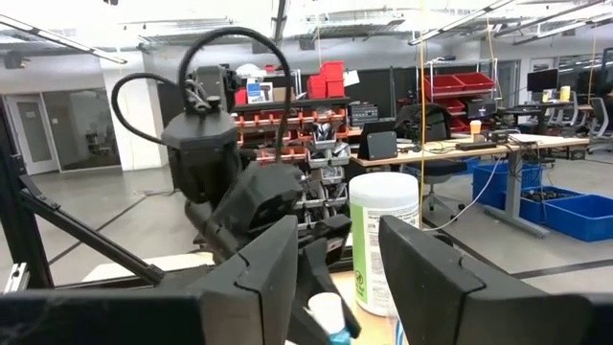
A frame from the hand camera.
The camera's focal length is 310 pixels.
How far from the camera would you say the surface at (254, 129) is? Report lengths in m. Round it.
Roughly 2.17 m
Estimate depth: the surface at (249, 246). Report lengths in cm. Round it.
Roughly 8 cm
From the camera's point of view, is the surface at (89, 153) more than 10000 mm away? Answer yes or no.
No
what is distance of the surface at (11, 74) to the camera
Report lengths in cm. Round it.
Roughly 492 cm
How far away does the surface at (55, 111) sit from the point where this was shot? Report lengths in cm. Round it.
Roughly 520 cm
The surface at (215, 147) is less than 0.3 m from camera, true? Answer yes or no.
Yes
